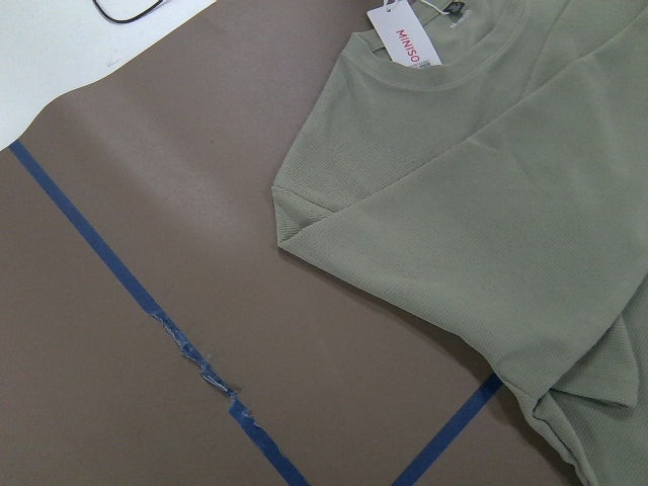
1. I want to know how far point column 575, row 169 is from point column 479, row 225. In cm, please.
My estimate is 9.1 cm.
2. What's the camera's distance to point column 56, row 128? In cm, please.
Point column 56, row 128 sits about 39.5 cm away.
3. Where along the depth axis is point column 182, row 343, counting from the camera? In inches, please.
I'd estimate 13.1 in.
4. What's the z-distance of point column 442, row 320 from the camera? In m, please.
I'd say 0.323 m.
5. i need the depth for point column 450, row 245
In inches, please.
Its depth is about 13.9 in.
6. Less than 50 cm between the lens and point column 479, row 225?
Yep
